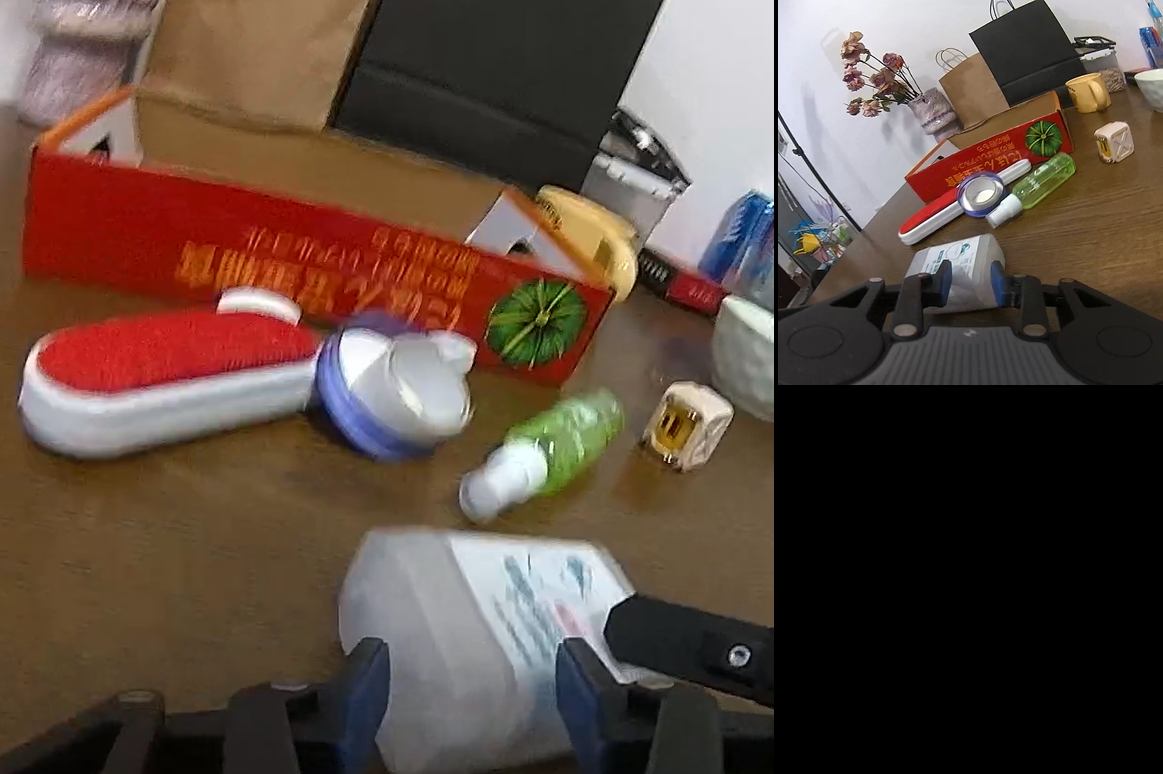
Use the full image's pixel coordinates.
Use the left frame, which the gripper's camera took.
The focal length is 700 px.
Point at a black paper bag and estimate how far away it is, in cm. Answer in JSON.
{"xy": [507, 36], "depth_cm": 56.3}
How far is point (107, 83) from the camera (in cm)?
53.7
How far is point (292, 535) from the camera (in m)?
0.23
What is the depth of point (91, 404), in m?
0.20
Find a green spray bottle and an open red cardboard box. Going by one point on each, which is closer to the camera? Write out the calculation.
Green spray bottle: pixel (545, 451), depth ≈ 28.9 cm
Open red cardboard box: pixel (292, 252), depth ≈ 32.9 cm
Comparison: 28.9 < 32.9
Closer: green spray bottle
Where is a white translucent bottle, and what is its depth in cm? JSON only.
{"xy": [480, 643], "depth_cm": 15.6}
